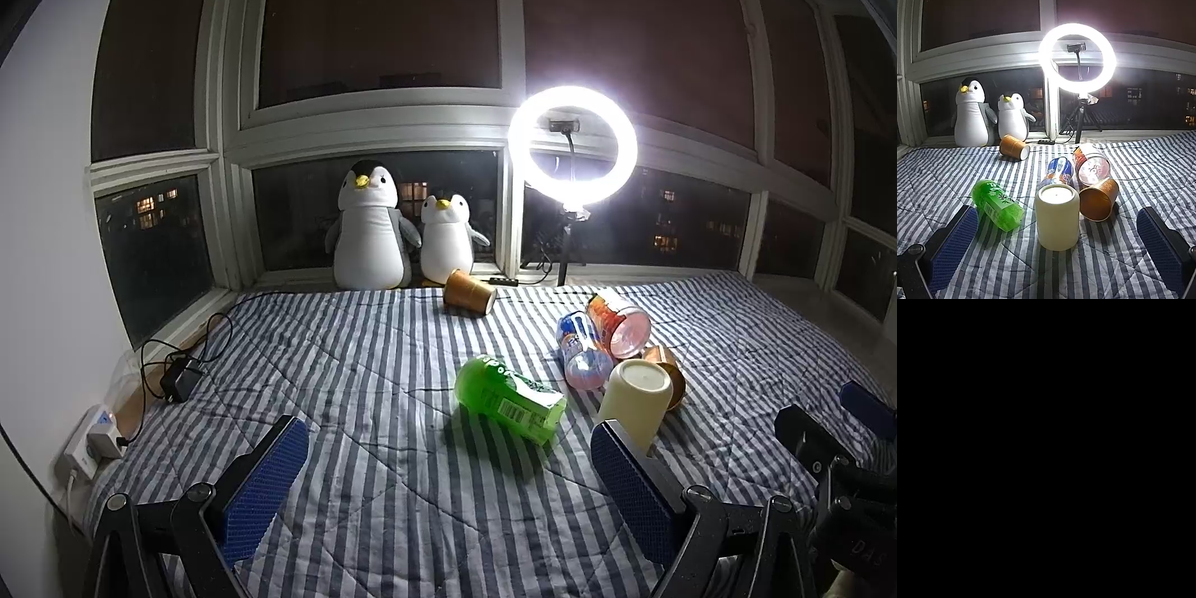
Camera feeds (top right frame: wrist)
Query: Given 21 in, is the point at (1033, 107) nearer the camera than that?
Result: No.
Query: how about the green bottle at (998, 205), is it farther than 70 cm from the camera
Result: No.
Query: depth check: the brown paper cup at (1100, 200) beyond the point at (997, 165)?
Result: No.
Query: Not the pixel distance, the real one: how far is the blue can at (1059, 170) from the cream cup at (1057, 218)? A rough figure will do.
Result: Looks like 18 cm.
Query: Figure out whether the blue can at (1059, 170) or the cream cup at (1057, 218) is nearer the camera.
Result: Going with the cream cup.
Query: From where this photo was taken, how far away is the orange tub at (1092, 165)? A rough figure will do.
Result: I'd estimate 49 cm.
